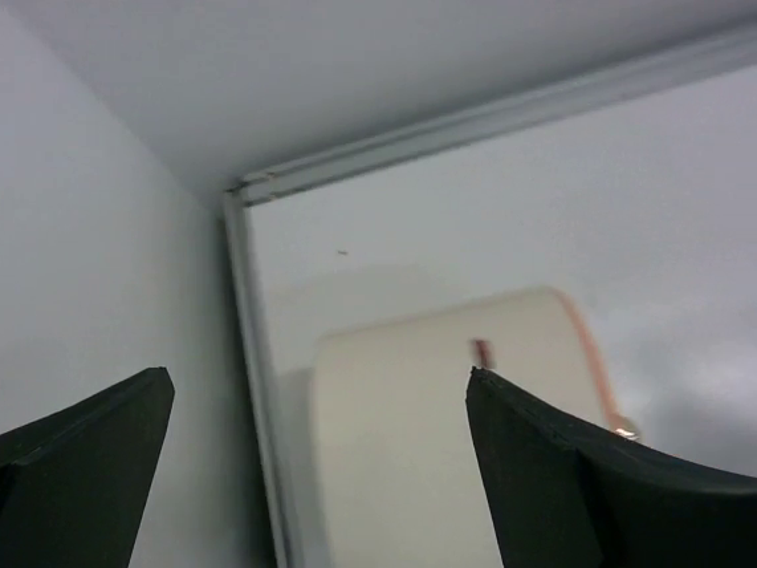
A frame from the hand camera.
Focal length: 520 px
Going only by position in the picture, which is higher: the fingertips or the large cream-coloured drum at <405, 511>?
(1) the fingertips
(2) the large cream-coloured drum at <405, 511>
(1)
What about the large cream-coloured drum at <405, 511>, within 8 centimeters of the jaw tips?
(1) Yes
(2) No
(2)
